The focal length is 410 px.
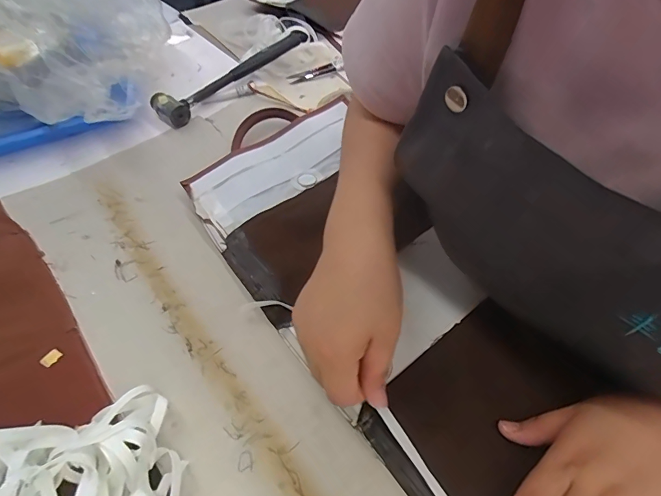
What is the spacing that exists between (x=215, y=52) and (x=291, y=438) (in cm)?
58.2

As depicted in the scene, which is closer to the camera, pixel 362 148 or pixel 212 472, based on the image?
pixel 212 472

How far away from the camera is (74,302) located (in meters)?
0.383

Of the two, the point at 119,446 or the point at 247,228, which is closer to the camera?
the point at 119,446

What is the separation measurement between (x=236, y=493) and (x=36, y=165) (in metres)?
0.462

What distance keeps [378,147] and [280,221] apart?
0.479ft

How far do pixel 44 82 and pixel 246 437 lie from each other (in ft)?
1.358

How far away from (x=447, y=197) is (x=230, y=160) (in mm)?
293

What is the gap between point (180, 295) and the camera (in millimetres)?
391

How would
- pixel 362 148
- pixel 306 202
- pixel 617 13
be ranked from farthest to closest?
1. pixel 306 202
2. pixel 362 148
3. pixel 617 13

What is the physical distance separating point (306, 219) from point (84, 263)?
231 mm

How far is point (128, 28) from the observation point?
0.533 meters

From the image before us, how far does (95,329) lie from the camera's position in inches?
14.39

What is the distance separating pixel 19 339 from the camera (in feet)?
1.196

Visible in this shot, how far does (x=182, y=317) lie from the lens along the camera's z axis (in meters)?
0.375

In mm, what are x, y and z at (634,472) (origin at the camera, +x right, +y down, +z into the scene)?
(178, 132, 239)

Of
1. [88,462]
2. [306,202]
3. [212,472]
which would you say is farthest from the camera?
[306,202]

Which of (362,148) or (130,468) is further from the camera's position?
(362,148)

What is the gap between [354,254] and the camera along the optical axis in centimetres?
27.5

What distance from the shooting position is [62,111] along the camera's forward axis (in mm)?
468

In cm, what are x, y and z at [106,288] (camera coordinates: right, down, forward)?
(-21.6, 3.9, 39.4)

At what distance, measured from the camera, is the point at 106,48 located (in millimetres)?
515

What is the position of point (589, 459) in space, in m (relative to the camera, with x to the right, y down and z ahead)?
(0.159, 0.130, 0.251)
